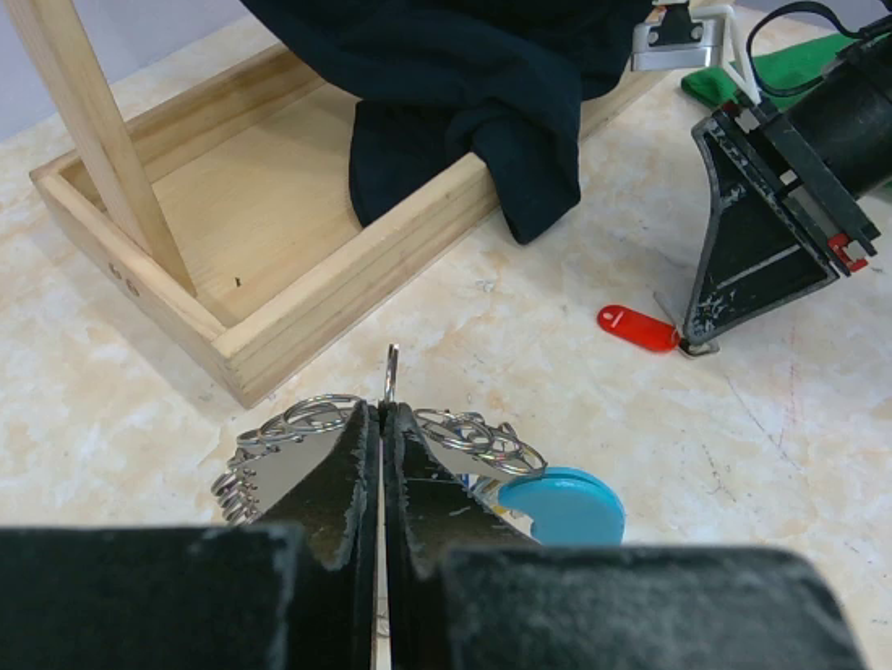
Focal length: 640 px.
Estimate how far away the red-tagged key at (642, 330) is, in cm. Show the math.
True size ~ 4.8 cm
Edge pixels: (598, 314), (677, 344)
Size in pixels = sqrt((677 - 598)**2 + (344 - 314)**2) = 85 px
Distance from the camera = focal length * true size / size in pixels = 640 * 4.8 / 85 = 36.1 cm
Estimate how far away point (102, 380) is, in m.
0.386
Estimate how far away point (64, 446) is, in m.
0.359
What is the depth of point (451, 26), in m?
0.407
